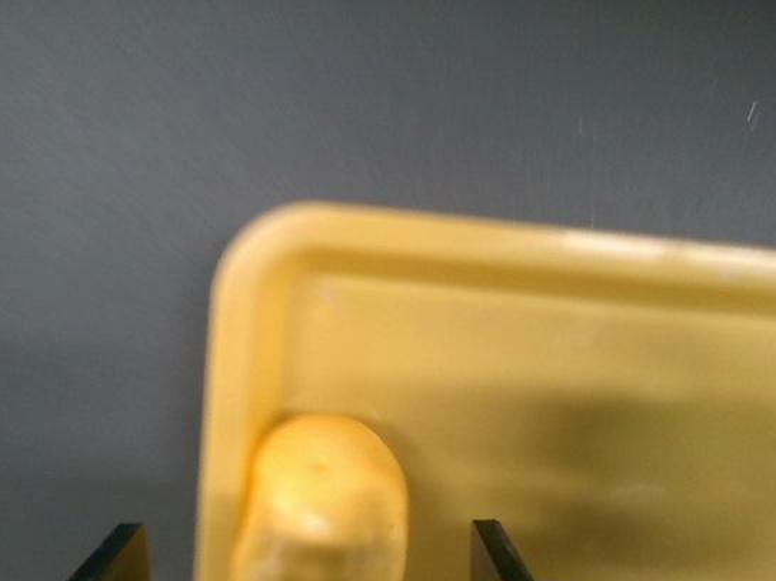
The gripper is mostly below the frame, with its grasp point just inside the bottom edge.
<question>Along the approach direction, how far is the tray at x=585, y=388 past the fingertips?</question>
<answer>6.7 centimetres from the fingertips.</answer>
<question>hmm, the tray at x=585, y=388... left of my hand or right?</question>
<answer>I'd say right.</answer>
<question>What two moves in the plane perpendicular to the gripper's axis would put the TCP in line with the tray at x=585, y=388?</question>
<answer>You'd move 10.9 centimetres right and 4.0 centimetres up.</answer>
